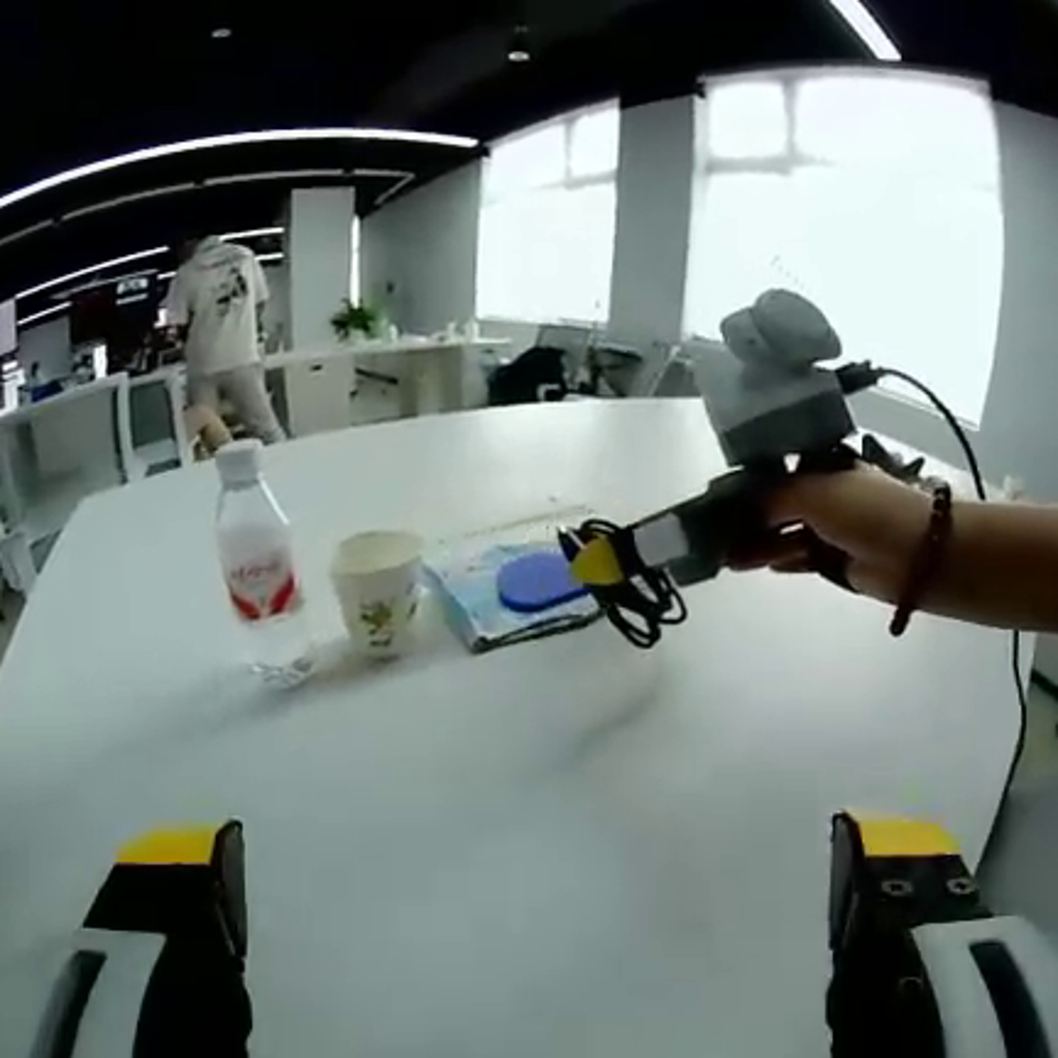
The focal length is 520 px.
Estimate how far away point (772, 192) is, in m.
1.817
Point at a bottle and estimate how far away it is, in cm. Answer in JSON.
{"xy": [251, 520], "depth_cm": 28.8}
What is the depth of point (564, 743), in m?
0.321
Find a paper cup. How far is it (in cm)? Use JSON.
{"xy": [380, 586], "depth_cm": 34.5}
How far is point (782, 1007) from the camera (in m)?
0.167
